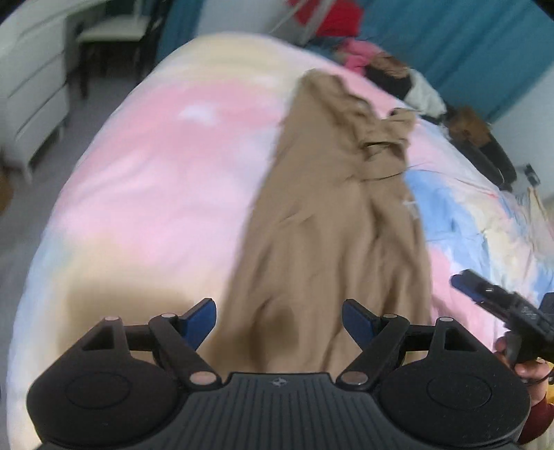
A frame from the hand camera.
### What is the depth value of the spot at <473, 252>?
44.1 cm

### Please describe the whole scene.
A brown garment is laid out on a pastel, multicoloured cover. Black gripper parts fill the bottom of the view, and a hand holding a dark device is at the right edge. More fabric items and some greenery can be seen toward the top.

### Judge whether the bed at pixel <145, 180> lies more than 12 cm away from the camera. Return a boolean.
True

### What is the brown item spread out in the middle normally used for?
Wearing as clothing

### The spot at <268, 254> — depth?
22.4 cm

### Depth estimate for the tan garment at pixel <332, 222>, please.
26.1 cm

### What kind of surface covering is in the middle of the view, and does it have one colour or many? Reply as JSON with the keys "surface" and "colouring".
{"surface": "fabric cover", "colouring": "many"}

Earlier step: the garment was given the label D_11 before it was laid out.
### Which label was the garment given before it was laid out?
The garment was given the label D_11.

